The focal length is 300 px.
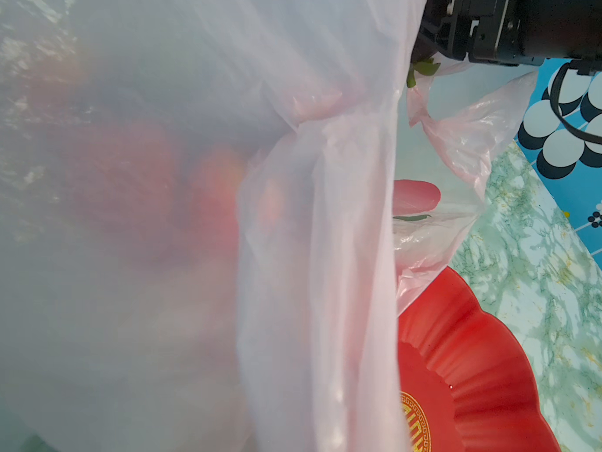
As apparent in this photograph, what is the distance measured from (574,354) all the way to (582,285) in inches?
6.13

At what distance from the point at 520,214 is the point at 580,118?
29.0 cm

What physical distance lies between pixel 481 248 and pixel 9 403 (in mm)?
449

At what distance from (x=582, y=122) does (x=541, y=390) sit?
1.794 ft

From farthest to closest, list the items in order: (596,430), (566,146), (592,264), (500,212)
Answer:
(566,146), (592,264), (500,212), (596,430)

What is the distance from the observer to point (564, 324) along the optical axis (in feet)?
1.23

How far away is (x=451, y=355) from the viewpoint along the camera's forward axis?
26.7cm

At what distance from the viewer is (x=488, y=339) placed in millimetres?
256

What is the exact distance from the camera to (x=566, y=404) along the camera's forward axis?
12.16 inches

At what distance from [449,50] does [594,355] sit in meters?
0.48

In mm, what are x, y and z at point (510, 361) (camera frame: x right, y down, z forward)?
(196, 118, 250)

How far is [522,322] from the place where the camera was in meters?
0.34

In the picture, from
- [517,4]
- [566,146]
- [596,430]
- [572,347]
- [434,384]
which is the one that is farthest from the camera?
[566,146]

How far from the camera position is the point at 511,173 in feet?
1.70

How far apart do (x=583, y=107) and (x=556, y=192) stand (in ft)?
0.57

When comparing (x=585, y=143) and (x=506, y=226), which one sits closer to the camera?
(x=506, y=226)

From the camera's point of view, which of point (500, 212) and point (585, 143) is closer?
point (500, 212)

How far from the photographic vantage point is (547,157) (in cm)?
59.4

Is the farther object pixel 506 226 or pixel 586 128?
pixel 586 128

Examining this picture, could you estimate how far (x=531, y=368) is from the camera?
0.796ft

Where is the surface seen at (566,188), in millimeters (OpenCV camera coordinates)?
(590, -77, 570)

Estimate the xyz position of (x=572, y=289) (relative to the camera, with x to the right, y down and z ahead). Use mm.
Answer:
(450, 99, 425)

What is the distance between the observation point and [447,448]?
23.7 cm
